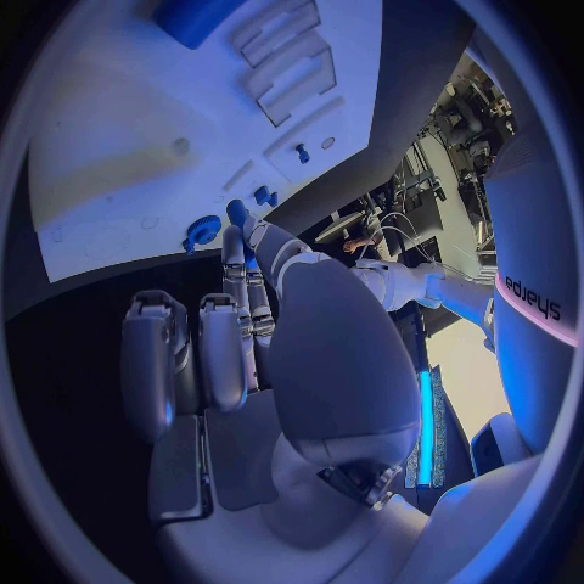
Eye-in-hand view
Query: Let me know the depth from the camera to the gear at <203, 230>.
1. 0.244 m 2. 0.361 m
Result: 1
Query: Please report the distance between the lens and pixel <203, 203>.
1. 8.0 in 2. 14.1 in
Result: 1
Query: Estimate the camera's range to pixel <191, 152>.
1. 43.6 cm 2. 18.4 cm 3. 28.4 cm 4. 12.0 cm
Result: 4
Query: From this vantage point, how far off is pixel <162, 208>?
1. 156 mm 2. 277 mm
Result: 1
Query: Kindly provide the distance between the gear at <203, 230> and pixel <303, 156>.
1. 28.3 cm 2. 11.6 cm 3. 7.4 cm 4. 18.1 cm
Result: 4
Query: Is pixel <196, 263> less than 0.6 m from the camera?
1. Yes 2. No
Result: 1
